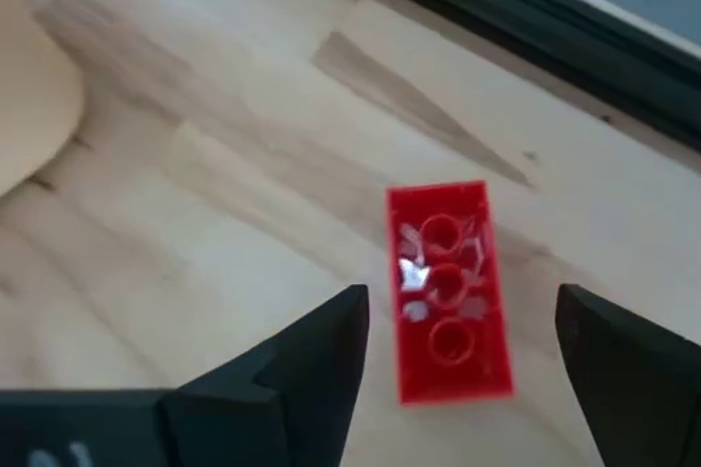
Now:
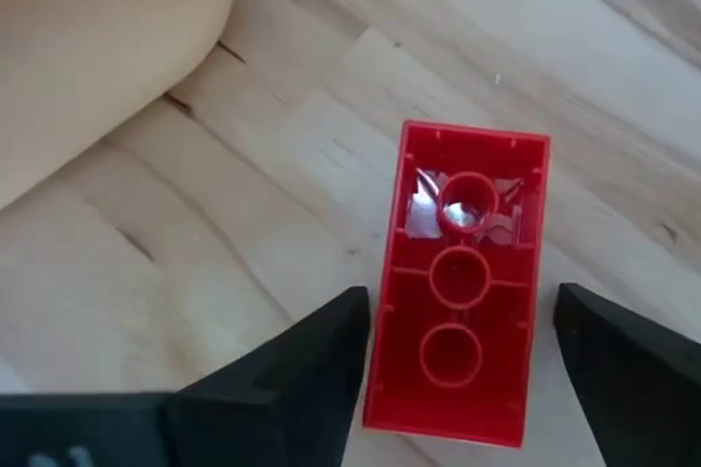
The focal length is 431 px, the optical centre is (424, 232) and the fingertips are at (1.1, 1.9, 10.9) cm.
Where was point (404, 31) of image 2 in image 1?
[210, 122]
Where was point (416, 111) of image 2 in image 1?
[221, 177]
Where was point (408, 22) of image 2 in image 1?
[213, 115]
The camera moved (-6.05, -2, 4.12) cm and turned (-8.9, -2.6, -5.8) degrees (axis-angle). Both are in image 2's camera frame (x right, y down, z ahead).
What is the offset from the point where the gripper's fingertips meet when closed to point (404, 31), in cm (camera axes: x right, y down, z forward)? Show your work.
In image 1: (210, 122)
Lens distortion: small
With the camera's turn undone = (210, 122) rotated by (8.9, 2.6, 5.8) degrees = (238, 29)
Parallax in x = 238 - 404 = -166 px
Pixels from centre = 238 - 424 = -186 px
Depth = (focal length × move right - pixels from centre × move ahead) / parallax = (431 × (-6.05) - (-186) × 4.12) / (-166) = (-2607.55 - (-766.32)) / (-166) = -1841.23 / (-166) = 11.1 cm
Right of the camera = (x - centre x) × depth / focal length = (404 - 424) × 11.1 / 431 = -0.5 cm
Down from the camera = (y - centre y) × depth / focal length = (31 - 232) × 11.1 / 431 = -5.2 cm
Offset = (right, down, depth) - fingertips = (-0.5, -5.2, 11.1) - (1.1, 1.9, 10.9) = (-1.6, -7.1, 0.2) cm
Between the fingers? no
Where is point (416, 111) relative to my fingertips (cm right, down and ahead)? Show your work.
In image 1: (221, 177)
Lens distortion: small
With the camera's turn undone = (221, 177) rotated by (8.9, 2.6, 5.8) degrees = (248, 89)
Parallax in x = 248 - 416 = -168 px
Pixels from centre = 248 - 424 = -176 px
Depth = (focal length × move right - pixels from centre × move ahead) / parallax = (431 × (-6.05) - (-176) × 4.12) / (-168) = (-2607.55 - (-725.12)) / (-168) = -1882.43 / (-168) = 11.2 cm
Right of the camera = (x - centre x) × depth / focal length = (416 - 424) × 11.2 / 431 = -0.2 cm
Down from the camera = (y - centre y) × depth / focal length = (111 - 232) × 11.2 / 431 = -3.1 cm
Offset = (right, down, depth) - fingertips = (-0.2, -3.1, 11.2) - (1.1, 1.9, 10.9) = (-1.3, -5.0, 0.3) cm
Between the fingers? no
